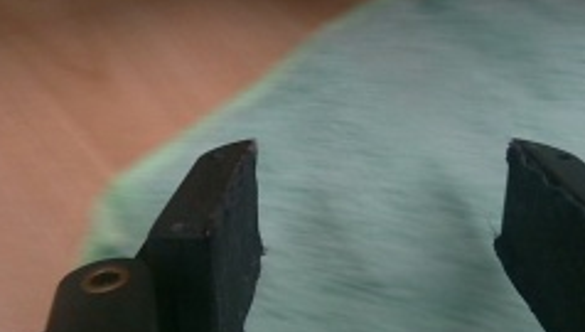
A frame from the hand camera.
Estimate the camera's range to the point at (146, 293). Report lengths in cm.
6.5 cm
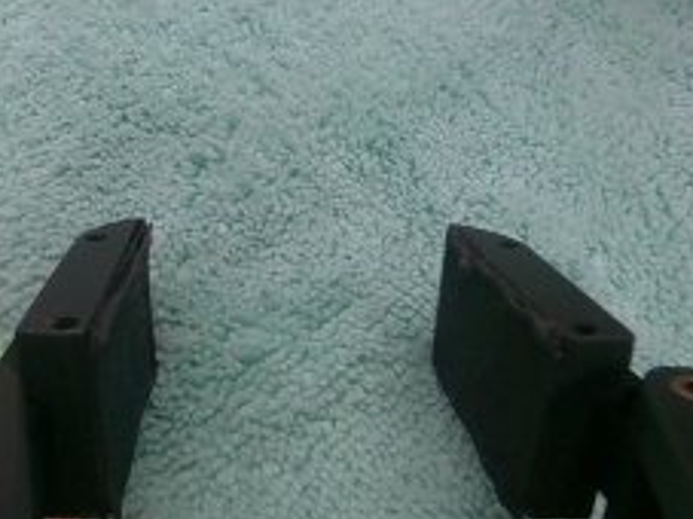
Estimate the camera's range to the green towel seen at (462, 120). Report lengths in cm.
13.5 cm
